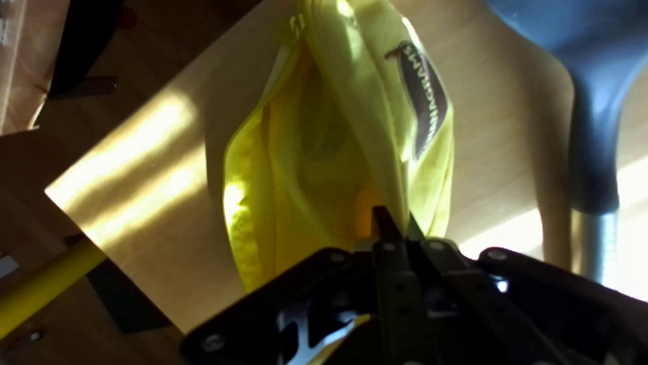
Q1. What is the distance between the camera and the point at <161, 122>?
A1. 0.204m

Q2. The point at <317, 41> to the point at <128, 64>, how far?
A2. 1.031m

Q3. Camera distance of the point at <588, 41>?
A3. 0.134m

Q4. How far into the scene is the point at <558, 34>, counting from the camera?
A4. 0.135m

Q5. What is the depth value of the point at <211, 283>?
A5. 0.235m

